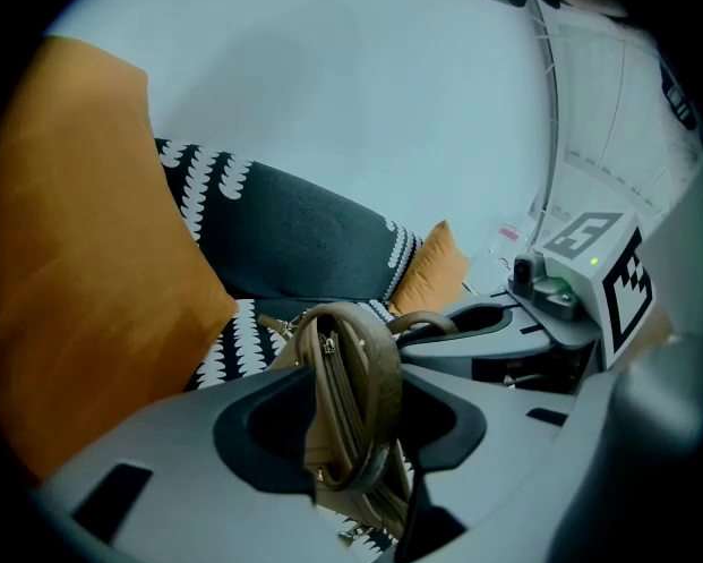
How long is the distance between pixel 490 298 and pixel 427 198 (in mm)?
750

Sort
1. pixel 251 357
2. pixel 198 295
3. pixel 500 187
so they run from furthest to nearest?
pixel 500 187 → pixel 251 357 → pixel 198 295

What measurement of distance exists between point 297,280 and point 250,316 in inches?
6.41

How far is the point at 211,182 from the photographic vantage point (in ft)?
0.862

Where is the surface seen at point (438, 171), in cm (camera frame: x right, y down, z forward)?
(39.7, -50.4, 65.6)

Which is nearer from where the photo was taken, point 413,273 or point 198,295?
point 198,295

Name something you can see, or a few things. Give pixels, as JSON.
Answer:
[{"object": "strap", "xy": [384, 391]}]

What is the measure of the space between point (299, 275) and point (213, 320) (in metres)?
0.257

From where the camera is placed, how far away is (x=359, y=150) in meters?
0.454

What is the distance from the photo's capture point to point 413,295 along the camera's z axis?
2.236 feet

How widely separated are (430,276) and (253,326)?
2.085 ft

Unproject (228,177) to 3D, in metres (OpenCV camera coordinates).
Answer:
(-0.257, -0.218, 0.280)

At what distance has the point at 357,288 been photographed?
0.637 metres

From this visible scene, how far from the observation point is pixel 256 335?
0.334 m

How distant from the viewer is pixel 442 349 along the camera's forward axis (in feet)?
0.325

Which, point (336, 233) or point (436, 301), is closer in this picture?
point (336, 233)

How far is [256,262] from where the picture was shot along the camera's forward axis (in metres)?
0.388

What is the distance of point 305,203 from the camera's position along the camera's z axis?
405 mm
